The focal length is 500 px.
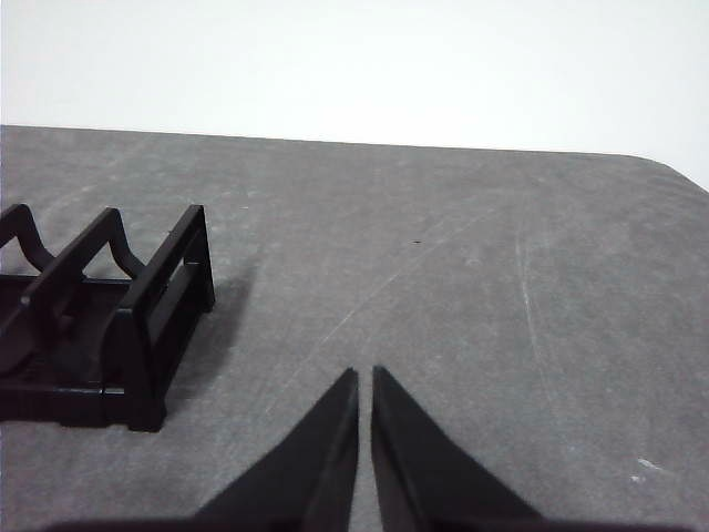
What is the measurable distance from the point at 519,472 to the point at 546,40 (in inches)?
22.61

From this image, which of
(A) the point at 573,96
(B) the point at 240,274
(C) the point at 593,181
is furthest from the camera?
(A) the point at 573,96

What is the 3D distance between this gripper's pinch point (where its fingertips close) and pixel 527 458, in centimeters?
17.8

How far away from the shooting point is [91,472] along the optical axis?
0.792 feet

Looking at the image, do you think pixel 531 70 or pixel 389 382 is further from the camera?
pixel 531 70

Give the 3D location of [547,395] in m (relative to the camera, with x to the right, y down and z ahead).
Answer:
(0.111, 0.079, 0.303)

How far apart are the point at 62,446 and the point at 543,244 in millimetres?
405

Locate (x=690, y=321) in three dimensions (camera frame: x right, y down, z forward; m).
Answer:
(0.246, 0.043, 0.376)

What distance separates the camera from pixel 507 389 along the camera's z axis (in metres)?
0.305

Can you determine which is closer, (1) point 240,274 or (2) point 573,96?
(1) point 240,274

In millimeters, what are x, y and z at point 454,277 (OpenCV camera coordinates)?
(75, 11, 412)

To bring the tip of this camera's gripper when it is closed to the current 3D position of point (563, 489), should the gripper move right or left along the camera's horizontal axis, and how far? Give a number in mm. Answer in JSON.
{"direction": "right", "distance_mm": 98}

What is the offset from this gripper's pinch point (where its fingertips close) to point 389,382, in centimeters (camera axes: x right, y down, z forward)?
(0.5, -0.3, -1.3)

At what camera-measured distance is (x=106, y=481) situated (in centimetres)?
23.8

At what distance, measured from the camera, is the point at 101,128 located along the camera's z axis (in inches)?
27.06

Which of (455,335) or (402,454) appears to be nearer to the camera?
(402,454)

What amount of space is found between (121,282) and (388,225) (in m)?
0.245

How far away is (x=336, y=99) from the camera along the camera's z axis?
0.675 m

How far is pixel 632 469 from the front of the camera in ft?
0.851

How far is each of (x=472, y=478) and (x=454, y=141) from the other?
2.213 feet

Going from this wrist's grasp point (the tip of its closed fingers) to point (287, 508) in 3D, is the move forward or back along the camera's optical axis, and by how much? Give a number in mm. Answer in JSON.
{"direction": "back", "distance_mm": 55}

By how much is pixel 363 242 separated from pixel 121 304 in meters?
0.256

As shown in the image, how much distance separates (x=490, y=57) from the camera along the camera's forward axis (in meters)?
0.652

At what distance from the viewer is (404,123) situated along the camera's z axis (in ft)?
2.273

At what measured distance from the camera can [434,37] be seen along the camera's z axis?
638 millimetres

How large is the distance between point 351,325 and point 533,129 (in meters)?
0.487

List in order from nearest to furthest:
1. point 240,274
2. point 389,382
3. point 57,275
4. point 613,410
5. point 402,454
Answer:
1. point 402,454
2. point 389,382
3. point 57,275
4. point 613,410
5. point 240,274
